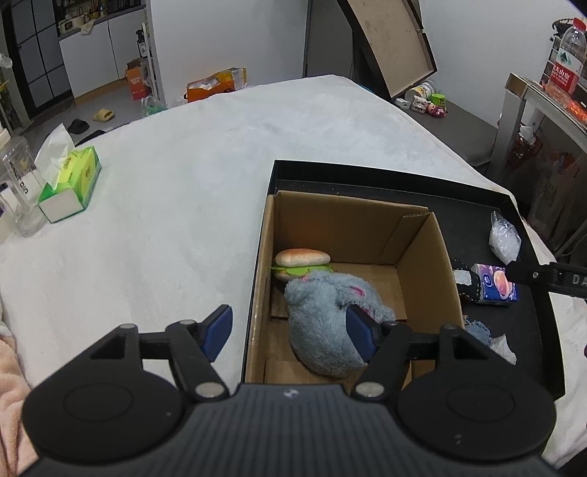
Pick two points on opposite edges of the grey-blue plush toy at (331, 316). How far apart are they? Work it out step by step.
Real span ≈ 8.5 cm
Edges: (302, 362), (357, 276)
Apparent span = √((357 - 302)² + (362 - 276)²) = 102 px
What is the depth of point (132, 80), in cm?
149.2
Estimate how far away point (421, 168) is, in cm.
44.1
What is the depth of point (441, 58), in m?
0.742
